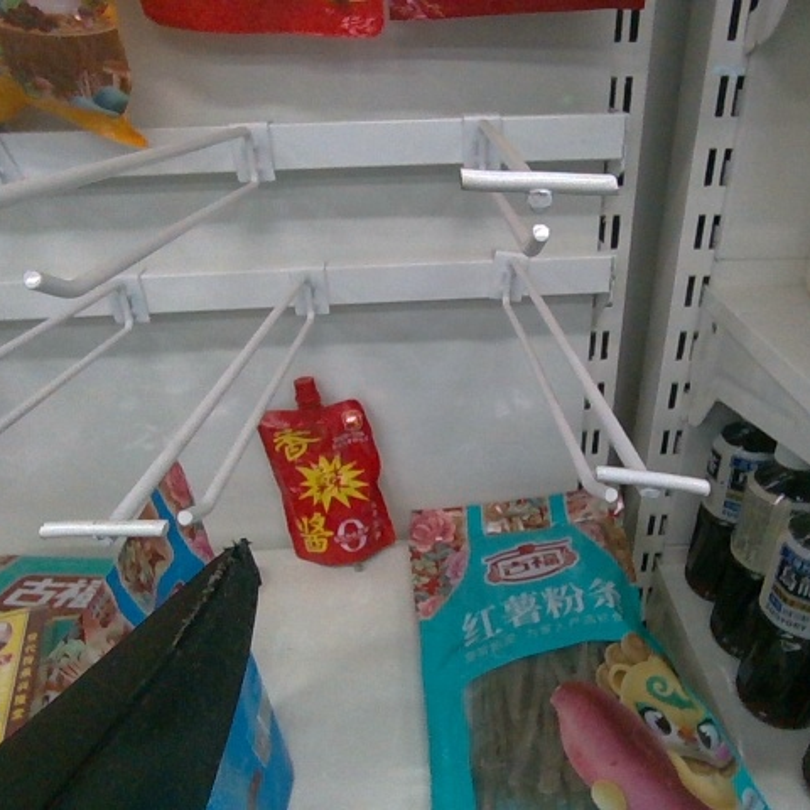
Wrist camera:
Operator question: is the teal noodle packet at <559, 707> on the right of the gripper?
yes
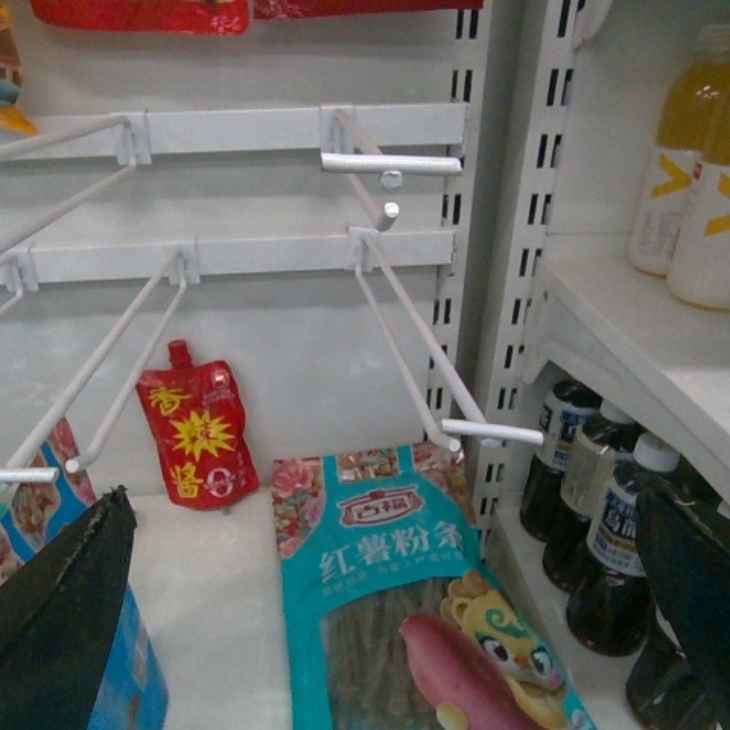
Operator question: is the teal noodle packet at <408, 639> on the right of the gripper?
yes
